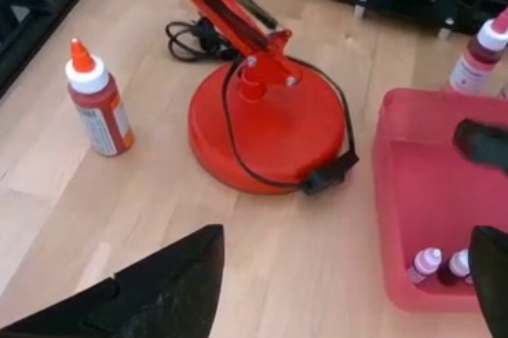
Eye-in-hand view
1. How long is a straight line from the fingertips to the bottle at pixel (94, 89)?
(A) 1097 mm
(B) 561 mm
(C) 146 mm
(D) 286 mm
D
